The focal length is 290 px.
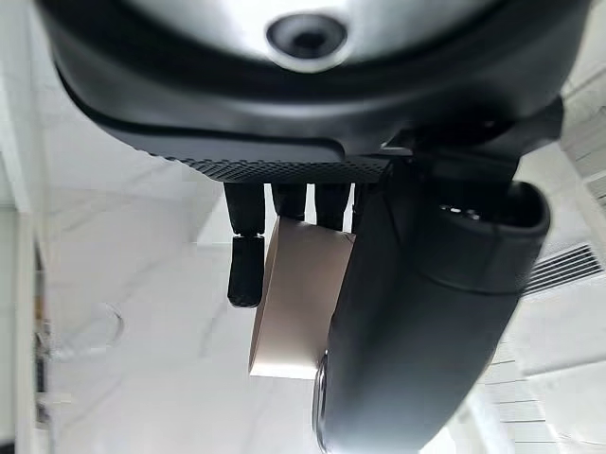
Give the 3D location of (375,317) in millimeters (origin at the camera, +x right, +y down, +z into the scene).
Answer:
(14, 19, 68)

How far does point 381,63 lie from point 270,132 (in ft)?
0.074

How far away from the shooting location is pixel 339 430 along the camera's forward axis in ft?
0.281

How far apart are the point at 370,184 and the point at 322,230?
43mm

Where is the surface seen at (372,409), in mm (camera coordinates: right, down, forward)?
(15, 46, 77)

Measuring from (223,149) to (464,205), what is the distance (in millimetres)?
50

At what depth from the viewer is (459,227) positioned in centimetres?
5.3

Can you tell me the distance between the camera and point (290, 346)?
0.428 feet

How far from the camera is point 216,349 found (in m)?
0.888

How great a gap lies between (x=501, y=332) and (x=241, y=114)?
0.070 metres

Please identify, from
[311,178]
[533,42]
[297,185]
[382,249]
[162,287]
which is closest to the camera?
[533,42]

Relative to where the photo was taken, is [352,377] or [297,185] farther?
[297,185]

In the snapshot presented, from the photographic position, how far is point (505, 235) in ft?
0.173

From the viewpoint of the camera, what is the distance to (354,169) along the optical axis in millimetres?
86

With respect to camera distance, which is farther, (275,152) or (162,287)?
(162,287)

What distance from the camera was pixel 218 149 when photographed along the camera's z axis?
61 mm

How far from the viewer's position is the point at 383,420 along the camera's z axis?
3.09 inches

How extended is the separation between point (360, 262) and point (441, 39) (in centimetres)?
4.7

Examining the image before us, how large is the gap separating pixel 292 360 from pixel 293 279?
0.036 meters

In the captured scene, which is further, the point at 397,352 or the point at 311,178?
the point at 311,178

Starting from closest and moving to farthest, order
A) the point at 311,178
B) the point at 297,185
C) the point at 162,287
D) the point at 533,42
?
1. the point at 533,42
2. the point at 311,178
3. the point at 297,185
4. the point at 162,287

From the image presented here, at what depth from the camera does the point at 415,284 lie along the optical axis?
0.197ft

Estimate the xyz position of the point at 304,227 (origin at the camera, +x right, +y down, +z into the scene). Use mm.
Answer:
(-6, -6, 147)
